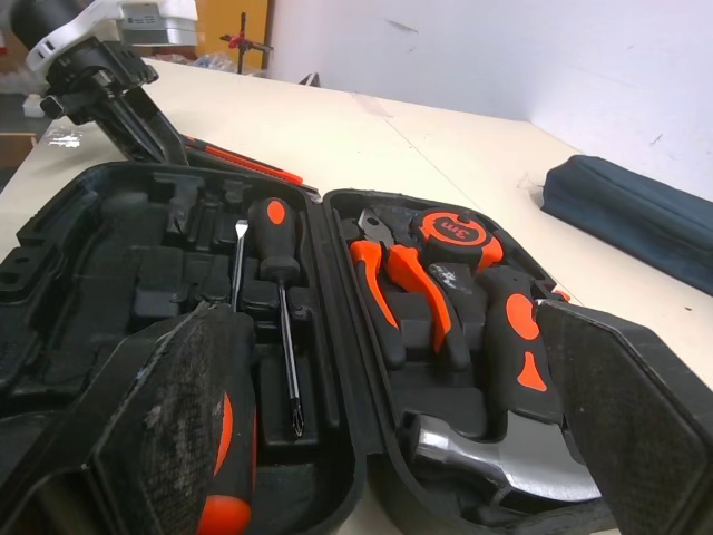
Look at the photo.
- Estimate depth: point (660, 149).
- Estimated at 65.4 centimeters.
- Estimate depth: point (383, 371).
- Estimated at 17.6 centimeters.
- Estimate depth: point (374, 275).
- Estimated at 24.3 centimeters.
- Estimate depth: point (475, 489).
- Estimated at 15.8 centimeters.
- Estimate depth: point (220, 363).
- Estimated at 9.0 centimeters.
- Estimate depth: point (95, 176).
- Estimated at 25.4 centimeters.
